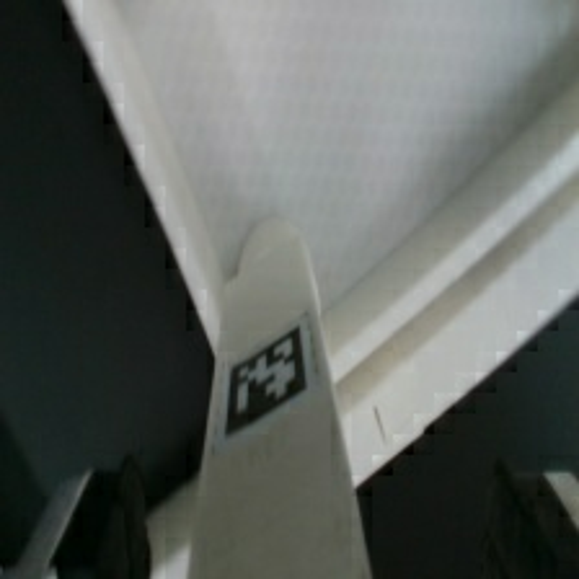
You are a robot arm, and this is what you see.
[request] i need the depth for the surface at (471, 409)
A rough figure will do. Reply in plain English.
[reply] The depth at the surface at (471, 409) is 207 millimeters.
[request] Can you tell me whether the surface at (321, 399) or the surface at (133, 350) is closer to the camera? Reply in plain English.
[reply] Weighing the surface at (321, 399) against the surface at (133, 350) for camera distance, the nearer is the surface at (321, 399).
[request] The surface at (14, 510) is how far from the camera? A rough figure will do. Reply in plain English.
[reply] The range from the camera to the surface at (14, 510) is 201 millimeters.
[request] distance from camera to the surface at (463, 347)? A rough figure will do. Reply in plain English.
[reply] From where the picture was taken, the surface at (463, 347) is about 166 millimeters away.
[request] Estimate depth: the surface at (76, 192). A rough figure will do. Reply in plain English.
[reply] The depth of the surface at (76, 192) is 172 millimeters.
